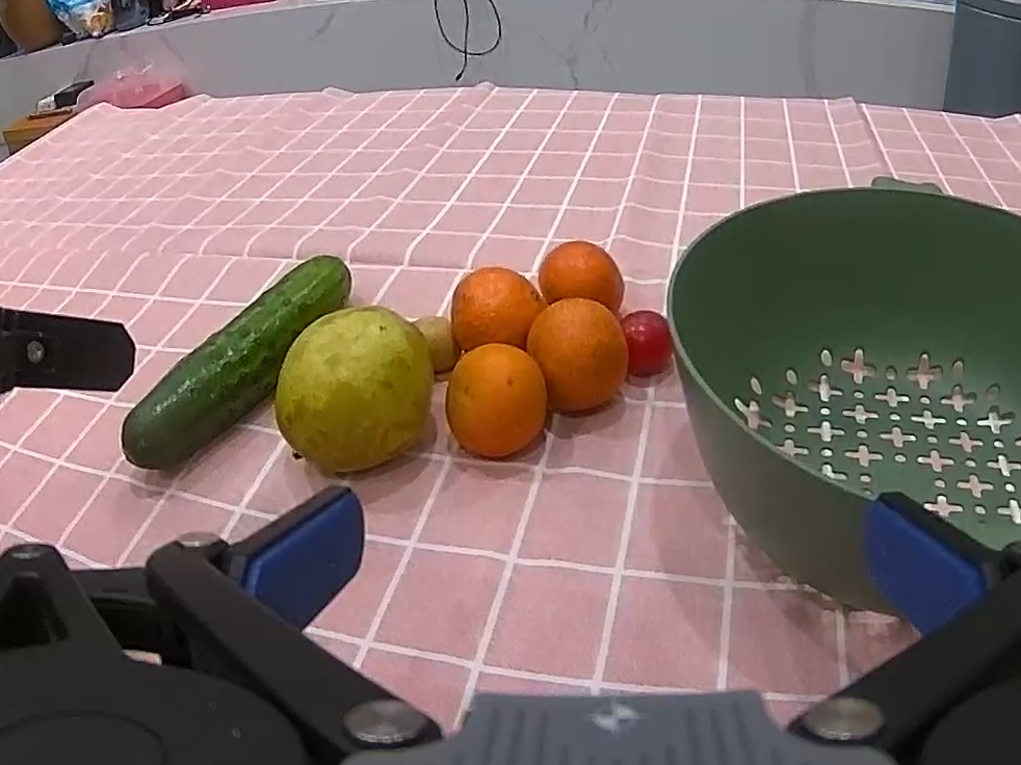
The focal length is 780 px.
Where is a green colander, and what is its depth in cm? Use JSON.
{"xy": [942, 349], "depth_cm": 34.3}
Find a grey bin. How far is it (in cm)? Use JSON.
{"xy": [1005, 35], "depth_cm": 139.4}
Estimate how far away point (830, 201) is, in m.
0.336
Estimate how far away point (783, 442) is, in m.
0.319
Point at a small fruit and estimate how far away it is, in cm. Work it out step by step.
Pixel: (498, 392)
Edges: (492, 458), (500, 343)
Size in the image = √((500 − 492)² + (458 − 343)²) = 115 px
Physical size ≈ 4.9 cm
Distance = focal length × physical size ÷ size in the image = 780 × 4.9 ÷ 115 = 33.2 cm
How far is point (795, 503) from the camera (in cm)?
22.0
